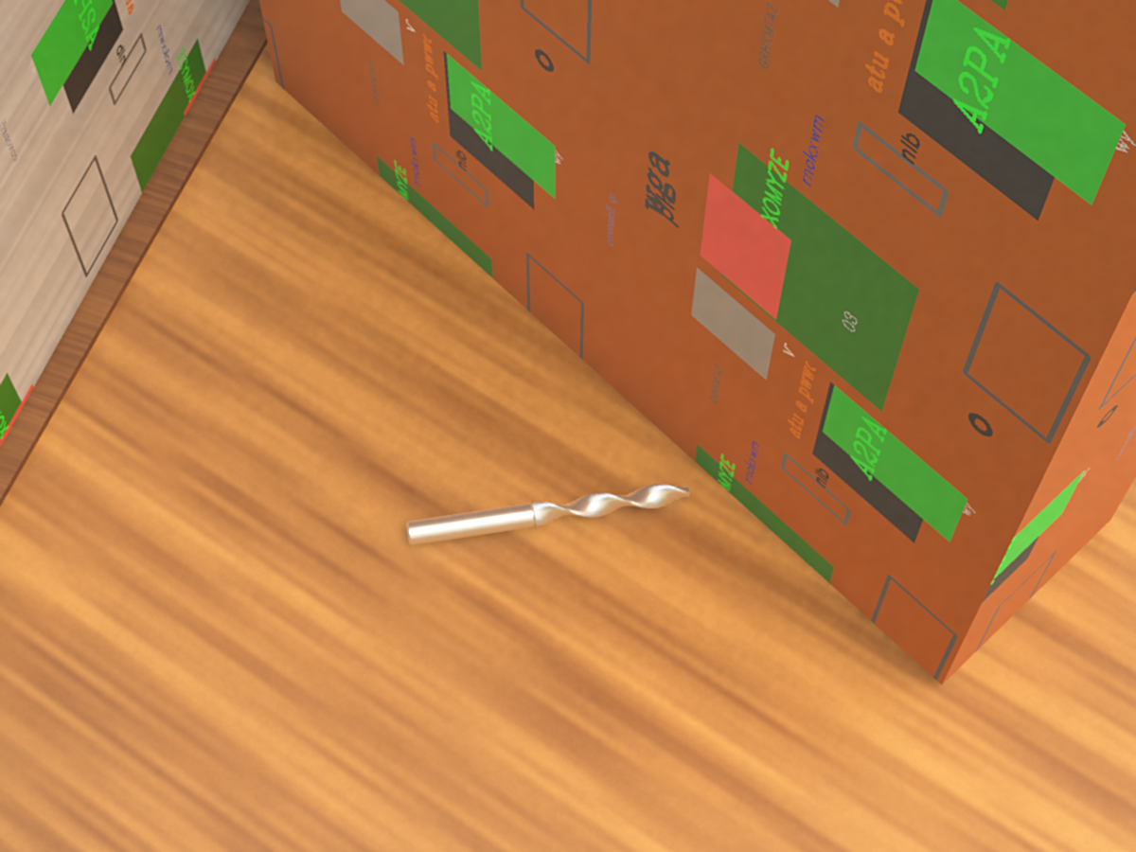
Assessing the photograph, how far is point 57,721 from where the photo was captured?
14.61 inches

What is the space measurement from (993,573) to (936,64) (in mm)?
109

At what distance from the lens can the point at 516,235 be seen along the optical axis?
395 millimetres

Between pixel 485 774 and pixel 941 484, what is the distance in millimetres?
107

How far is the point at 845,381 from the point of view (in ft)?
1.07

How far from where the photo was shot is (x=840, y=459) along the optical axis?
0.35 metres

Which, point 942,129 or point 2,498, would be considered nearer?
point 942,129

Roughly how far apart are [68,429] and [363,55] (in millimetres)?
100

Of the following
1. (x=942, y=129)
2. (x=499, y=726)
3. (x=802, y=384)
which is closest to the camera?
(x=942, y=129)

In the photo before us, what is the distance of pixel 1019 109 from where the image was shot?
9.65 inches

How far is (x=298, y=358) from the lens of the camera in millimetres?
411

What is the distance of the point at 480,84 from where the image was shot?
0.36m

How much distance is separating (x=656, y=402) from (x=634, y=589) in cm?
3.9

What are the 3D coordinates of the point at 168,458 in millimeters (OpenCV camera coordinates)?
(-84, 7, 399)

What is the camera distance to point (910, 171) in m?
0.27

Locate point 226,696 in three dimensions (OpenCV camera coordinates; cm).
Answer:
(-6.7, 5.3, 37.4)

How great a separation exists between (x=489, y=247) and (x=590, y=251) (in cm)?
4.4

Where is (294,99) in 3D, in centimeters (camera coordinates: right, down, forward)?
(-6.4, -7.6, 44.5)

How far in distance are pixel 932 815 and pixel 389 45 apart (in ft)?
0.61

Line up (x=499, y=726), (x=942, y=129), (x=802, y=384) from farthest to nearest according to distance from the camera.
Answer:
(x=499, y=726), (x=802, y=384), (x=942, y=129)

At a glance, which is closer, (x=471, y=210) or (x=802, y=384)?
(x=802, y=384)

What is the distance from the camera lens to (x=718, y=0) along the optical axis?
282 mm

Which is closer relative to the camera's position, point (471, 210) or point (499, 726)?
point (499, 726)
